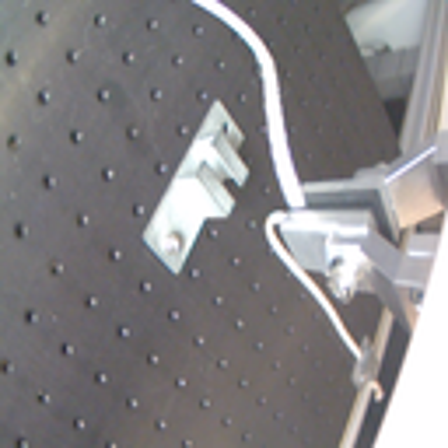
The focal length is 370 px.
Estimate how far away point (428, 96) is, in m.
0.48
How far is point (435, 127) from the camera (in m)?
0.49
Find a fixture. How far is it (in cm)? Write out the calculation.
Pixel: (201, 187)
Opposite edges: (176, 177), (232, 206)
Apparent span = sqrt((232 - 176)^2 + (206 - 177)^2) = 63 px
Real span ≈ 3.7 cm
Depth = focal length * real span / apparent span = 370 * 3.7 / 63 = 21.7 cm
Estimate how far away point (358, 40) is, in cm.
110.0
